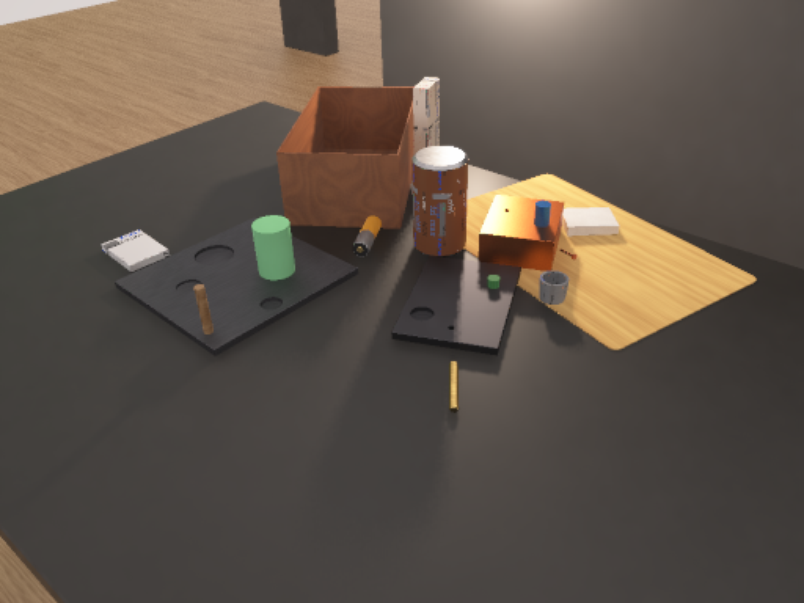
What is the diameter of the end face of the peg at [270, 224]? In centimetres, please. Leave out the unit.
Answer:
4.3
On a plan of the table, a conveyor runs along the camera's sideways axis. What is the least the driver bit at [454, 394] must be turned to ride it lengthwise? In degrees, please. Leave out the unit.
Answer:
87
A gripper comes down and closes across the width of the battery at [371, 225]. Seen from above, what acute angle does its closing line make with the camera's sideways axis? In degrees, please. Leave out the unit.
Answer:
13
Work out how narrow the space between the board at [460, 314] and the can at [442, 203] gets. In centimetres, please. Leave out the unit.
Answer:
0.8
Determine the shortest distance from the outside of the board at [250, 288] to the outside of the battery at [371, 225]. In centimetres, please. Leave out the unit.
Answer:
2.5
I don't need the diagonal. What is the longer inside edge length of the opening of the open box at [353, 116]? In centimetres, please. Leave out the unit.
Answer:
25.3
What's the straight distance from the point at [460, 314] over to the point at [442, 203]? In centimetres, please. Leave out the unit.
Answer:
14.8
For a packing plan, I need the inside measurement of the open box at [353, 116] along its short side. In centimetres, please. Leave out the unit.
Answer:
15.1
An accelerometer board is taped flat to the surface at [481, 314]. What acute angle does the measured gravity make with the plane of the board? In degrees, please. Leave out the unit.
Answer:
90
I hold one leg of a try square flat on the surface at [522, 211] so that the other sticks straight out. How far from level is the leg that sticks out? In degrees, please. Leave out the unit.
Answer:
90
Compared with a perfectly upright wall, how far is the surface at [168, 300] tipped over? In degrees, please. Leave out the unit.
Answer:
89
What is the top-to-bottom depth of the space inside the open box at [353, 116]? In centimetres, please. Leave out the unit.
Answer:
10.2
